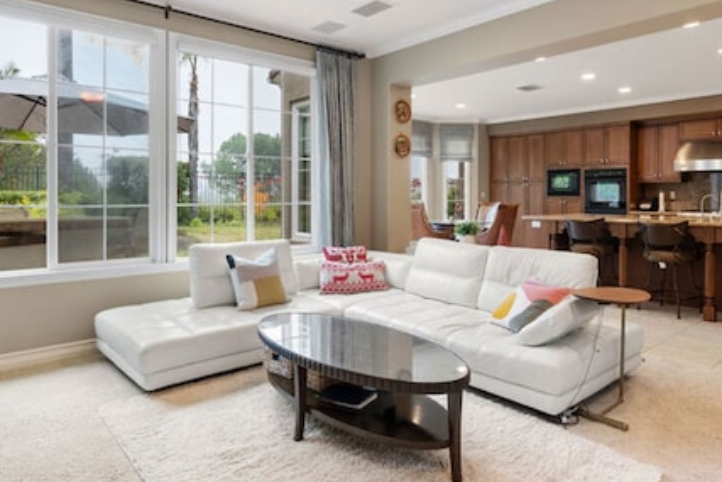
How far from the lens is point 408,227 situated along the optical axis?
5.52 m

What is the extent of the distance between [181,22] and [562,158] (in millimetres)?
6666

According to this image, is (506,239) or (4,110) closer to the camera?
(4,110)

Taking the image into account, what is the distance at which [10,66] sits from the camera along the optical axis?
389 cm

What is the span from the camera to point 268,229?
518 cm

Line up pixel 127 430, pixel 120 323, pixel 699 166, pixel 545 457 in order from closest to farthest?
pixel 545 457
pixel 127 430
pixel 120 323
pixel 699 166

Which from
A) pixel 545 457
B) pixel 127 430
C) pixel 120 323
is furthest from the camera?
pixel 120 323

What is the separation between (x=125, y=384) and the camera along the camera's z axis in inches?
139

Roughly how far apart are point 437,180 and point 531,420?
24.2 feet

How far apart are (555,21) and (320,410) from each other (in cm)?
311

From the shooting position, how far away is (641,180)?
25.3 ft

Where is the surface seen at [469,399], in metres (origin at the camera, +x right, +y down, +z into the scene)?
(0.65, 0.92, 2.98)

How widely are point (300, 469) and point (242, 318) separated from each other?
4.95 ft

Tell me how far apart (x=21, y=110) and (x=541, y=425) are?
13.5ft

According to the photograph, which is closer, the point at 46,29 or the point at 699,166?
the point at 46,29

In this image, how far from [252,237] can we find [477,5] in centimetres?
297

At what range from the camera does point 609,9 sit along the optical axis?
316 centimetres

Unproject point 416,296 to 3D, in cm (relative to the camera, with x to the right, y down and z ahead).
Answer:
(48, 45, 415)

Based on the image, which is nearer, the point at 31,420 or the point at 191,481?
the point at 191,481

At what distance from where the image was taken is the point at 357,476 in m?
2.29

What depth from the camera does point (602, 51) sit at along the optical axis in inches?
188

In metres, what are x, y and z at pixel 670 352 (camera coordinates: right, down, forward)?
(2.41, 0.87, 3.71)

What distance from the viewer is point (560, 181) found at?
8.68 meters
